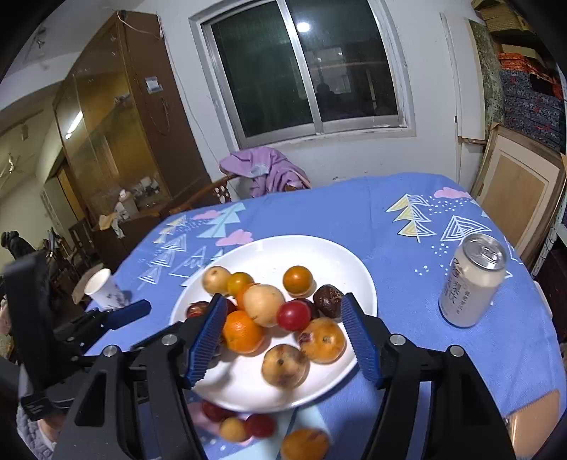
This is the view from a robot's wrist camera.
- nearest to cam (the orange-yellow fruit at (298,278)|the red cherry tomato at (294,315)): the red cherry tomato
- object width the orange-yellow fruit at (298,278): 36 millimetres
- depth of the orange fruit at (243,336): 201 millimetres
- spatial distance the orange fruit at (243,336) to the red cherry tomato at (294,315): 60 millimetres
